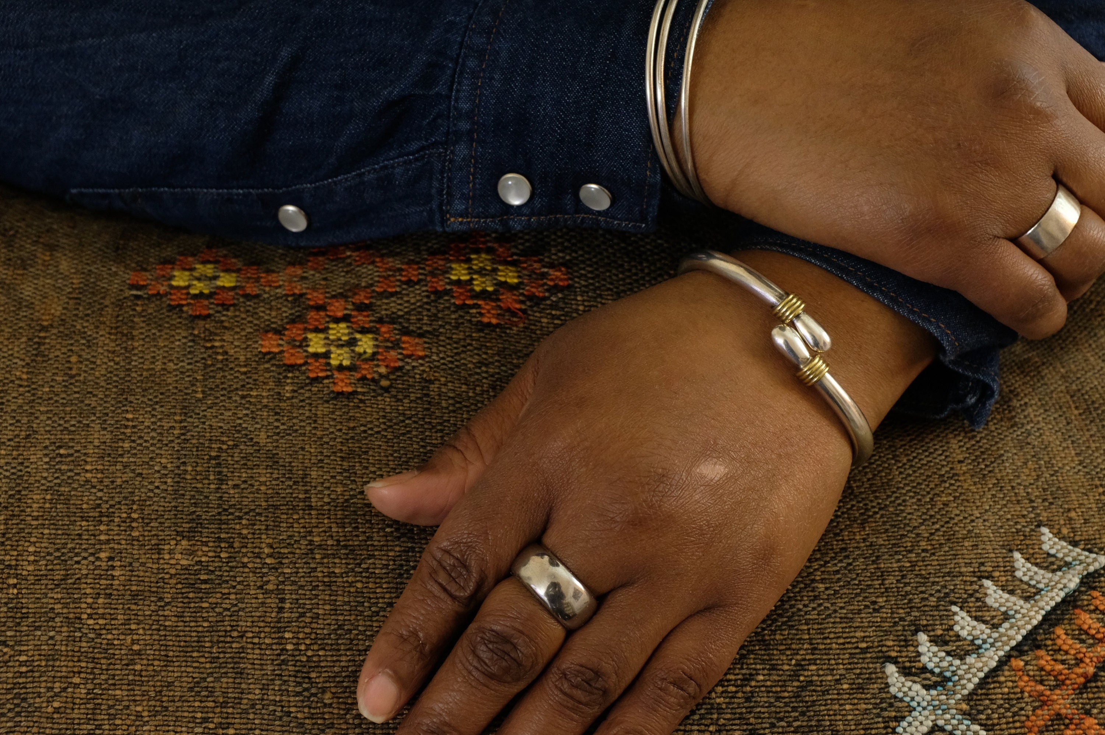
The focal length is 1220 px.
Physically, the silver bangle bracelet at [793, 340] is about 5.9 centimetres in length.
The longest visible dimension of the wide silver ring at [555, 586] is 2.1 centimetres.
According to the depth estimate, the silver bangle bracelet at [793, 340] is 27.9 centimetres from the camera.
